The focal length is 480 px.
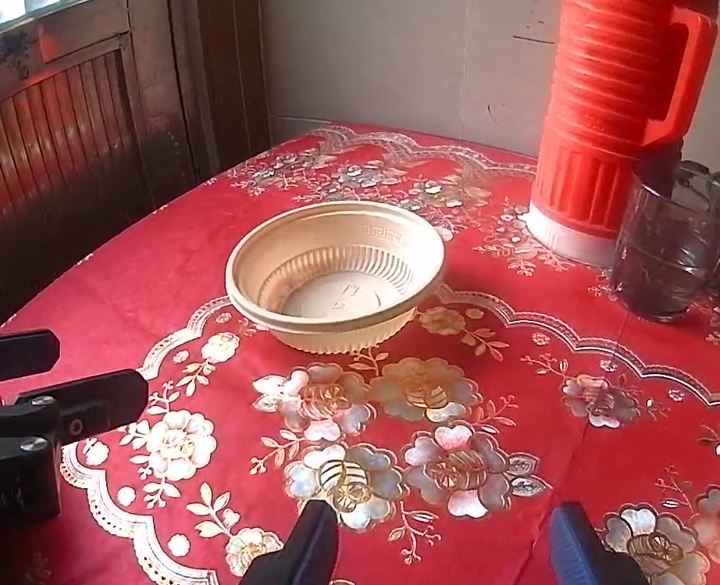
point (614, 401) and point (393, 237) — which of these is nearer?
point (614, 401)

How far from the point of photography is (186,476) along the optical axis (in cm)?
24.5

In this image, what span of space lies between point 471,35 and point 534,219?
0.303 meters

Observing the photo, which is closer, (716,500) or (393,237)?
(716,500)

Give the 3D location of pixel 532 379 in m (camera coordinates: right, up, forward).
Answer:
(0.106, -0.053, 0.281)

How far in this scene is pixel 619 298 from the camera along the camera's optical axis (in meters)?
0.338

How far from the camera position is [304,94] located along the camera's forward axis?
2.484ft

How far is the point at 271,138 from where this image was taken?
0.854 metres

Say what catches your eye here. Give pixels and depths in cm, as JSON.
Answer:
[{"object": "tabletop", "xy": [527, 404], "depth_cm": 26.6}]

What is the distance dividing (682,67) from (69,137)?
0.722m

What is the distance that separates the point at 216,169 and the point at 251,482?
68.7 cm

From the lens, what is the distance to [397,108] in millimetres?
673

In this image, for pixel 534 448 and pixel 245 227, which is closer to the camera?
pixel 534 448

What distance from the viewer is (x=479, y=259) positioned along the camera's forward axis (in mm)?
388

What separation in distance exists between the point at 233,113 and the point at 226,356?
59.8cm

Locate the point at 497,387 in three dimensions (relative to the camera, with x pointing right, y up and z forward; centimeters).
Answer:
(8.3, -5.6, 27.8)

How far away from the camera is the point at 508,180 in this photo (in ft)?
1.692

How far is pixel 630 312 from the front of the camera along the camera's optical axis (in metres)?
0.326
